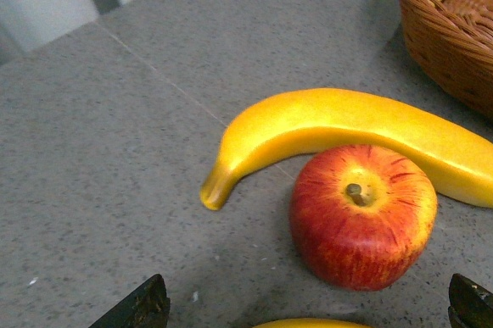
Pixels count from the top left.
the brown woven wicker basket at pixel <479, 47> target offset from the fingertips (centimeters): right by 11.0, up by 5.4, forward by 13.3
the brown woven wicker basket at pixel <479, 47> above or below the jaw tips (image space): above
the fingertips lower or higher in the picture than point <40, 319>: higher
